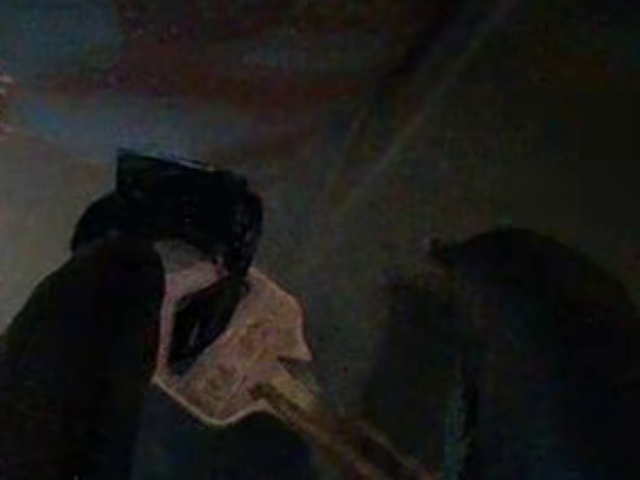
depth from camera for the point at 276,424
Give it in m. Digits only. 0.118
Give the depth of the point at 20,478 relative to the camera. Give it in m. Digits only. 0.064
Check: the point at 226,430 nearer than 0.2 m to camera? Yes or no? yes
Find out if the point at 146,245 is farther than 0.3 m from the camera
Yes or no? no
how far away is the point at 32,407 from the camera in this shot
Give it in m. Digits only. 0.068
Can you tell how far the point at 34,367 is from the camera, in m? Digits only. 0.072
Along the viewing direction, how far away is the point at 285,432, in m? Digits only. 0.118
